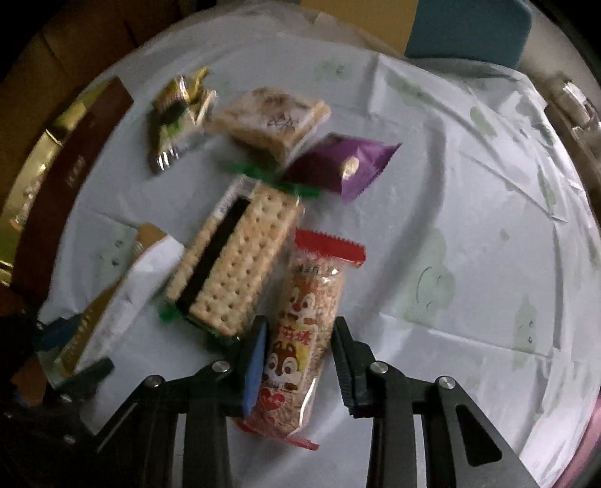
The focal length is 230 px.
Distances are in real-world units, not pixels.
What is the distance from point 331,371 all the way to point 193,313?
0.081 meters

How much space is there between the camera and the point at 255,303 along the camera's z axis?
0.121 m

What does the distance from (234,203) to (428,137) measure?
0.589 feet

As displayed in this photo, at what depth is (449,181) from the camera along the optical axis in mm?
152

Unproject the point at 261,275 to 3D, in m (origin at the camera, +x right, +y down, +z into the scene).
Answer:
(-0.019, 0.007, 0.119)

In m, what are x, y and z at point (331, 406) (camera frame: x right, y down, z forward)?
(0.019, 0.082, 0.112)

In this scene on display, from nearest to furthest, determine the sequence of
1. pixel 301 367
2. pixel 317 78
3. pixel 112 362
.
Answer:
pixel 301 367 → pixel 112 362 → pixel 317 78

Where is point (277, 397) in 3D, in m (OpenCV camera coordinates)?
(-0.009, 0.061, 0.091)

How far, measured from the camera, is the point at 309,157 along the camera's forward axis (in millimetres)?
126

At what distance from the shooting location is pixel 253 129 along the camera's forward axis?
14.0cm

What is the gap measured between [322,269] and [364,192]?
0.073 meters

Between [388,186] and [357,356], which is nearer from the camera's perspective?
[357,356]

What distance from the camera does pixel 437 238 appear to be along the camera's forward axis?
13.9 centimetres

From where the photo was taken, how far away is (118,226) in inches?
5.63

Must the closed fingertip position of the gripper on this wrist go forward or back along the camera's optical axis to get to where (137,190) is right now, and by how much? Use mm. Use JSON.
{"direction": "forward", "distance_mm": 22}

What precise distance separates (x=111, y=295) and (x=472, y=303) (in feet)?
0.831

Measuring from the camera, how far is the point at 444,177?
0.502 ft

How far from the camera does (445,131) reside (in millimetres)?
167

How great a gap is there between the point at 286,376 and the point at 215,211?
0.098 meters

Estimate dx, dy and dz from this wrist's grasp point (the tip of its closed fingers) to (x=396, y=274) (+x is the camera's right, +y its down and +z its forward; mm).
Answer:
(59, -28, 4)

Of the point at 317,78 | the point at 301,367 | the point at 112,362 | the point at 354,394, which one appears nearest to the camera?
the point at 354,394

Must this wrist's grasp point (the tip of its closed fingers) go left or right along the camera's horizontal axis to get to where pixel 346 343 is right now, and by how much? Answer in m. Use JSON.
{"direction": "right", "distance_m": 0.020}

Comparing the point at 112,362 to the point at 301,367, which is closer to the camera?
the point at 301,367

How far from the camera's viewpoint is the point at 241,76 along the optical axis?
18.9cm

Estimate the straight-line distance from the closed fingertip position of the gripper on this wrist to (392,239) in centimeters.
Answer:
7.9

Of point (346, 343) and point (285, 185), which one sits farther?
point (285, 185)

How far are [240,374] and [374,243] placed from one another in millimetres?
107
